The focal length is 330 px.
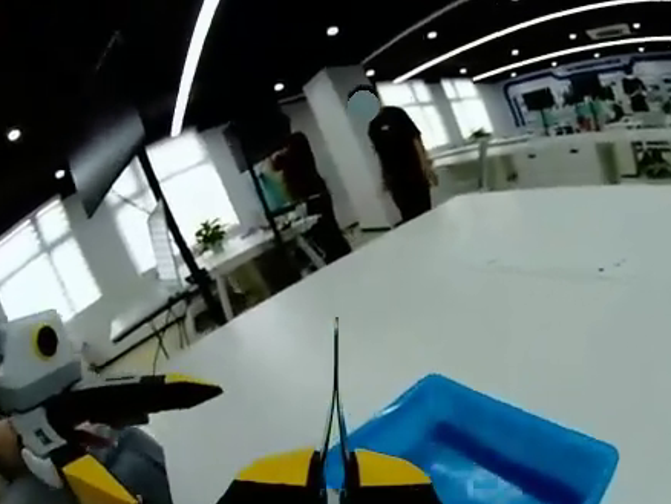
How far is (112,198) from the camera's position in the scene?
3.519m

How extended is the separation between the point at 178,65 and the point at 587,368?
3.629 meters

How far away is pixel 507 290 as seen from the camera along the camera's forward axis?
0.418 metres

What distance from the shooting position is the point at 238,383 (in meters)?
0.447

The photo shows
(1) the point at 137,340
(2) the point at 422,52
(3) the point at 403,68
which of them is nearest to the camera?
(1) the point at 137,340

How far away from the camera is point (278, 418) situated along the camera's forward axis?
1.098 ft

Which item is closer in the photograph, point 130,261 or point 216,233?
point 216,233

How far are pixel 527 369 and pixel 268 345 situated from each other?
421mm

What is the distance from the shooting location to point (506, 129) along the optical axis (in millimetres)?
5788

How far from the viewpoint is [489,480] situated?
16.8 centimetres

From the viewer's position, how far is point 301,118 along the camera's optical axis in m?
4.756

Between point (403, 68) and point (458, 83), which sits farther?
point (458, 83)

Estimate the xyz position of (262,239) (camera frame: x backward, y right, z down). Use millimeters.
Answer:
(-2292, -522, -93)

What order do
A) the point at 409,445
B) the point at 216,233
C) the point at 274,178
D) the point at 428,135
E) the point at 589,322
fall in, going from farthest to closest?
1. the point at 428,135
2. the point at 216,233
3. the point at 274,178
4. the point at 589,322
5. the point at 409,445

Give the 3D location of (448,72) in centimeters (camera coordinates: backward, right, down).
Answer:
(-542.1, 219.1, -360.5)

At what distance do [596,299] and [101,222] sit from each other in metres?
4.645

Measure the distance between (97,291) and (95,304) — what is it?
0.165 meters

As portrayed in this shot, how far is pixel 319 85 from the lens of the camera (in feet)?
12.960

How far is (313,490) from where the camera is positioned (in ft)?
0.222

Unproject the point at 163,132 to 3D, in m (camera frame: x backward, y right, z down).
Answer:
(-3.848, -2.365, -1.742)

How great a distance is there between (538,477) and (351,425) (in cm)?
18.9

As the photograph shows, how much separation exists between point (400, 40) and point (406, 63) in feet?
3.139

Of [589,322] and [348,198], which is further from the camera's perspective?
[348,198]
